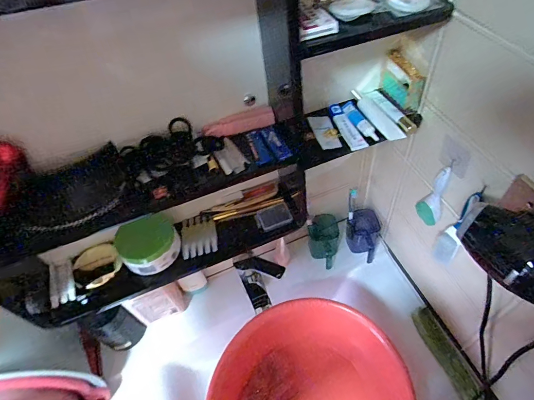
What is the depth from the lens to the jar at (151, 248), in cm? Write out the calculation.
Opposite edges: (118, 257), (178, 233)
Actual size parallel to the image plane ≈ 10.9 cm
Size in pixels = √((178 - 118)² + (257 - 233)²) = 65 px
Focal length ≈ 350 px
Depth = focal length × actual size / size in pixels = 350 × 10.9 / 65 = 58.7 cm
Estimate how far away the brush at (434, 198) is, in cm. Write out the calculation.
Opposite edges: (451, 167), (417, 215)
Actual size parallel to the image plane ≈ 10.6 cm
Size in pixels = √((451 - 417)² + (215 - 167)²) = 59 px
Depth = focal length × actual size / size in pixels = 350 × 10.6 / 59 = 62.9 cm
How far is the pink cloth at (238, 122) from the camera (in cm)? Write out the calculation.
Opposite edges: (201, 131), (273, 113)
Actual size parallel to the image plane ≈ 11.7 cm
Size in pixels = √((273 - 201)² + (131 - 113)²) = 74 px
Depth = focal length × actual size / size in pixels = 350 × 11.7 / 74 = 55.3 cm
